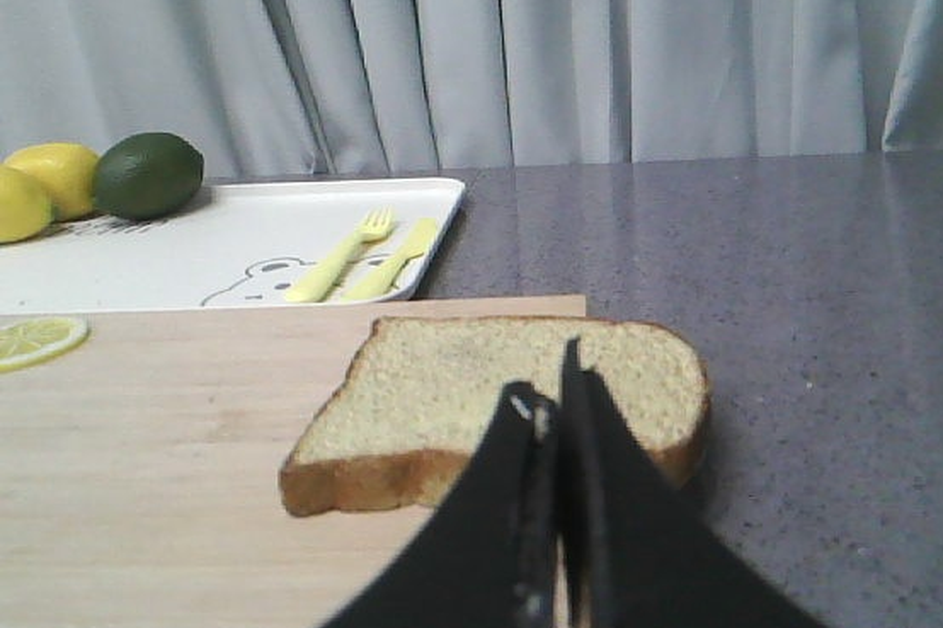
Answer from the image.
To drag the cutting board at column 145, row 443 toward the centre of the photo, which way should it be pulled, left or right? right
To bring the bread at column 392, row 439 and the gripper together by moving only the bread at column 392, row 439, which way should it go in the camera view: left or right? right
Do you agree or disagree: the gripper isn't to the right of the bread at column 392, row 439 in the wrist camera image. disagree
